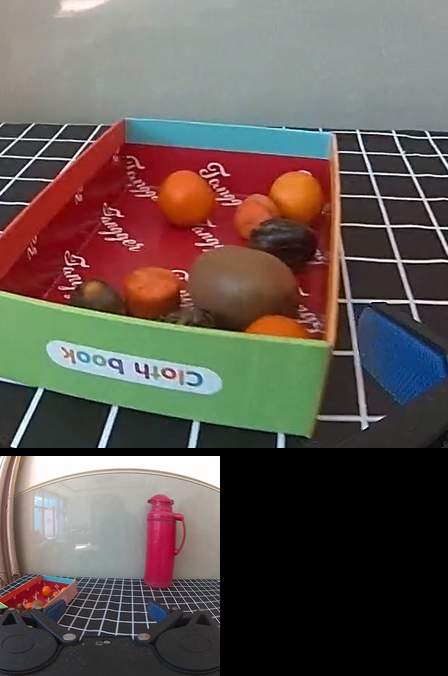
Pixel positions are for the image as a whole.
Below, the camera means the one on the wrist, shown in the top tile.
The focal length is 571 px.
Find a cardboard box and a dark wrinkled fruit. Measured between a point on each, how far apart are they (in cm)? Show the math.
Cardboard box: pixel (38, 253), depth ≈ 32.1 cm
Dark wrinkled fruit: pixel (285, 236), depth ≈ 33.2 cm
Offset in the image plane ≈ 14.5 cm
Depth offset = 33.2 - 32.1 = 1.1 cm
Distance = √(offset in the image plane² + depth offset²) = √(14.5² + 1.1²) = 14.5 cm
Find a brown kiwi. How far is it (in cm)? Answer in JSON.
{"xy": [241, 288], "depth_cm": 27.1}
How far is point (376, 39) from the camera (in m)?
0.578
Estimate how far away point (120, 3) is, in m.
0.611
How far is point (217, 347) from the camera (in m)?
0.213
